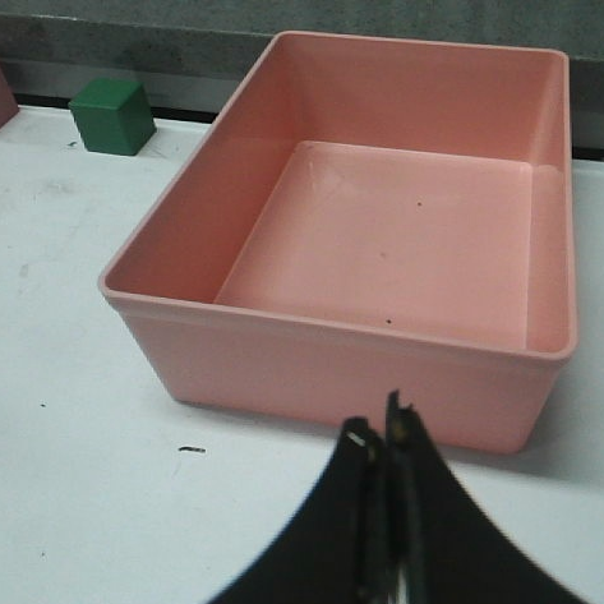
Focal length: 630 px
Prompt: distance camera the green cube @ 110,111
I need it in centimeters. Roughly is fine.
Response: 55 centimeters

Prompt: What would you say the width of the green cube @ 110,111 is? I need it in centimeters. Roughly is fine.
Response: 6 centimeters

